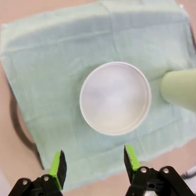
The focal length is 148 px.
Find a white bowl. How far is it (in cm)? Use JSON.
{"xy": [114, 98], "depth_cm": 26.3}
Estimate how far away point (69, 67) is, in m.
0.25
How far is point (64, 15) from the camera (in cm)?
22.2
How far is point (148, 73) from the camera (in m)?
0.27
